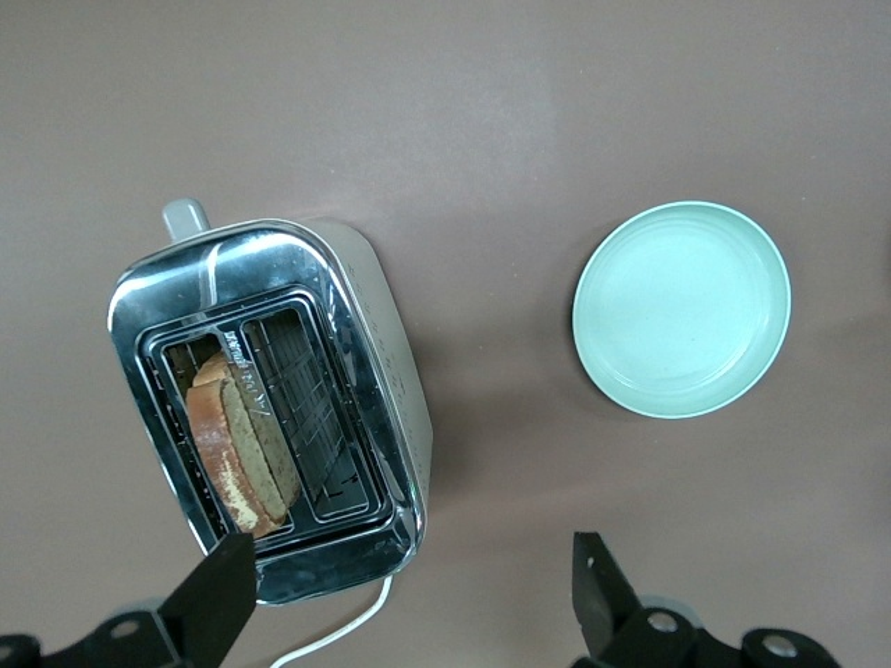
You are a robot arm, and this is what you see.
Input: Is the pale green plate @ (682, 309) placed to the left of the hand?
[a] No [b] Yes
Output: a
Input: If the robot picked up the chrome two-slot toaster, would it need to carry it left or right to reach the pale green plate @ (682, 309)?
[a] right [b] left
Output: a
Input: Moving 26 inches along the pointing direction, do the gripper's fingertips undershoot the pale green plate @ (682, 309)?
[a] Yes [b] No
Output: b
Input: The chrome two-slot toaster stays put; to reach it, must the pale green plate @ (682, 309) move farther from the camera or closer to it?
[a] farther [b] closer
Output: b
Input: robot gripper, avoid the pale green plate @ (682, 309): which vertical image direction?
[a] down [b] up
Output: a
